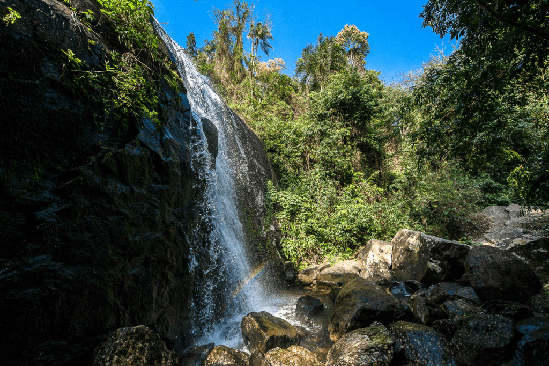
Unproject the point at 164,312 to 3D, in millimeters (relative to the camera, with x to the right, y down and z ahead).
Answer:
(-1928, 2266, 4047)

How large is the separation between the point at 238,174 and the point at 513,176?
845cm

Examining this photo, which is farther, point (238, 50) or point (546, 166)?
point (238, 50)

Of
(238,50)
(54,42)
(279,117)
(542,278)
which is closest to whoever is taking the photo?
(54,42)

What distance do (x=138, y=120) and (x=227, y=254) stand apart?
4028 millimetres

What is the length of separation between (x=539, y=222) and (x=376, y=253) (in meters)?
5.20

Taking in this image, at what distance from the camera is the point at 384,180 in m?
13.0

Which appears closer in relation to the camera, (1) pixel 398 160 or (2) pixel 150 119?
(2) pixel 150 119

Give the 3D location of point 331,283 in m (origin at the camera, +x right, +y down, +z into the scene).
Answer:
(1.93, 3.41, 7.89)

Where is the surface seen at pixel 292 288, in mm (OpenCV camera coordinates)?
(632, 3620, 7906)

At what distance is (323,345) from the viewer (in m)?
4.63

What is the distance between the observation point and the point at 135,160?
389 cm

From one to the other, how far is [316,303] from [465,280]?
4179 millimetres

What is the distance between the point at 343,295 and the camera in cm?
529

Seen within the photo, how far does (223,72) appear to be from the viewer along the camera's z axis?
57.1ft

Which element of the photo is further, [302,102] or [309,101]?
[302,102]

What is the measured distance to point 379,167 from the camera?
522 inches

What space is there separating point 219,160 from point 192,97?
251 cm

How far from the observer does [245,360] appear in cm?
403

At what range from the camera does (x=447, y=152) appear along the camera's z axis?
634 centimetres

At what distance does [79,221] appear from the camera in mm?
3049

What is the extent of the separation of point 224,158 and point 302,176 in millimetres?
4759

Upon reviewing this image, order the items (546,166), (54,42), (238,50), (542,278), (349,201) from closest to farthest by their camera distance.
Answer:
(54,42)
(546,166)
(542,278)
(349,201)
(238,50)
